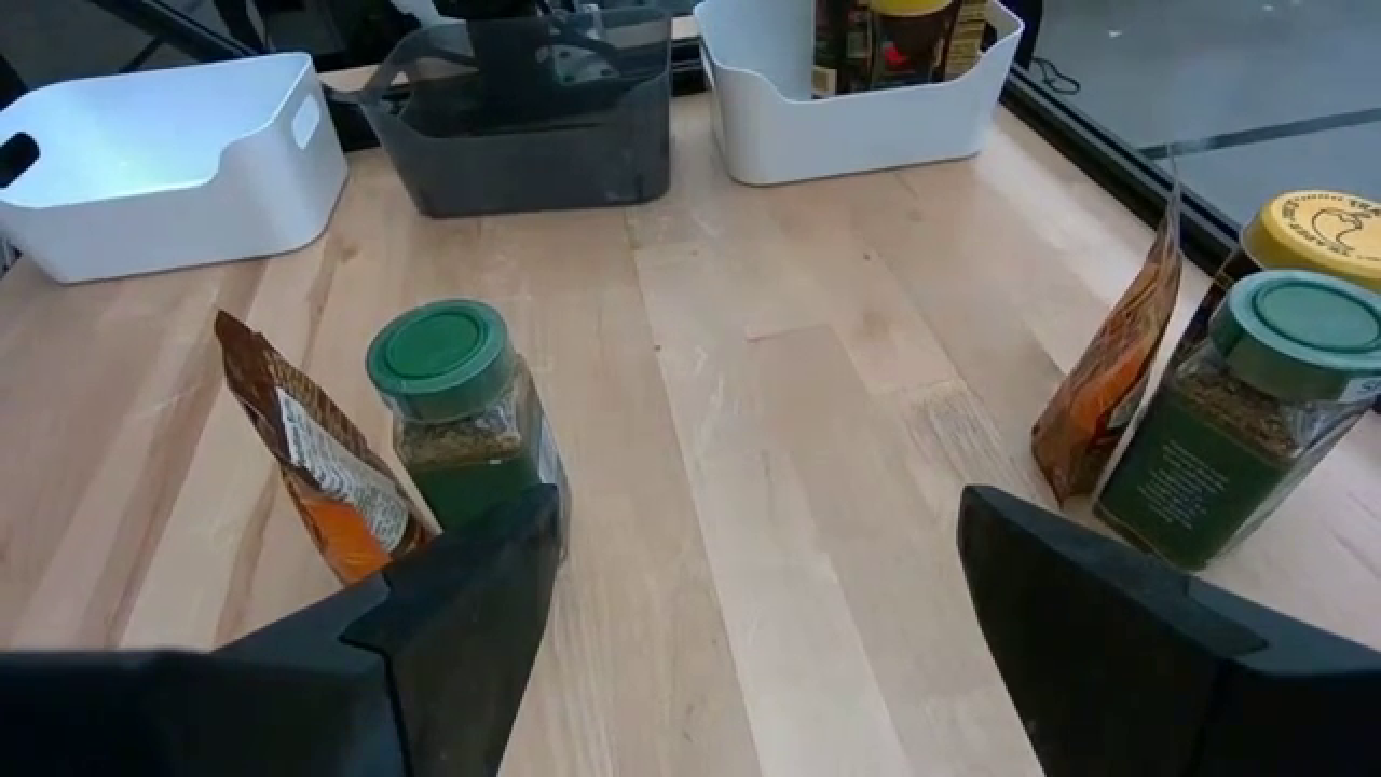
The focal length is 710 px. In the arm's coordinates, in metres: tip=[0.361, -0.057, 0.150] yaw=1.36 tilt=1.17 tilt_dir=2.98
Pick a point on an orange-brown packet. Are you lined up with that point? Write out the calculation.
Orange-brown packet: at (320, 458)
Going straight down, the gripper lands: below the picture
Error right in the picture ≈ -0.132 m
Error up in the picture ≈ 0.073 m
Picture right, in the arm's axes = (cos(yaw), sin(yaw)) = (cos(1.36), sin(1.36)) = (0.209, 0.978)
Picture up, in the arm's axes = (-sin(yaw), cos(yaw)) = (-0.978, 0.209)
Move = error right × picture right + error up × picture up = -0.132 × (0.209, 0.978) + 0.073 × (-0.978, 0.209) = (-0.099, -0.114) m
Target = tip + move = (0.361, -0.057) + (-0.099, -0.114) = (0.262, -0.171) m
Length of the move = √((-0.099)² + (-0.114)²) = 0.151 m
Lined up (within 0.02 m)? 0.151 ≥ 0.02, so no
